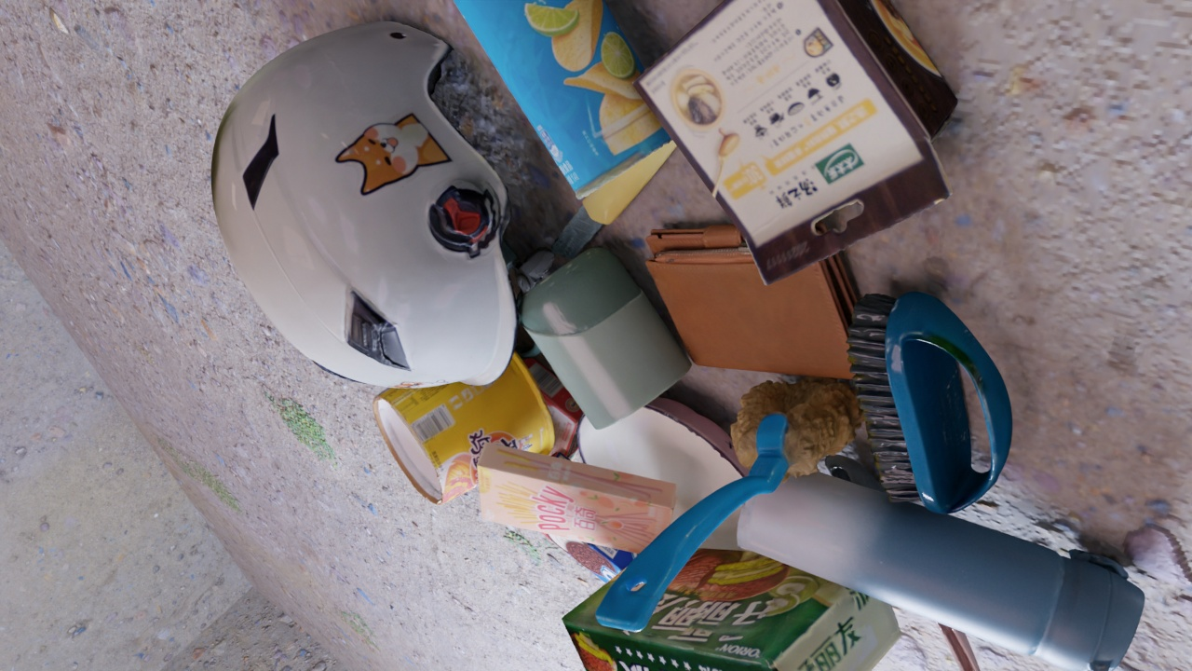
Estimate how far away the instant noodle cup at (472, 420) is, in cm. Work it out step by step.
Endpoints: (394, 457), (540, 390)
Real size ~ 14.0 cm
Size in pixels = sqrt((540 - 394)**2 + (457 - 390)**2) = 161 px
Focal length ~ 850 px
Depth = focal length * real size / size in pixels = 850 * 14.0 / 161 = 73.9 cm
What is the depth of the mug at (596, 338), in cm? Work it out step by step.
Endpoints: (556, 269), (650, 402)
Real size ~ 11.5 cm
Size in pixels = sqrt((650 - 556)**2 + (402 - 269)**2) = 163 px
Depth = focal length * real size / size in pixels = 850 * 11.5 / 163 = 60.0 cm
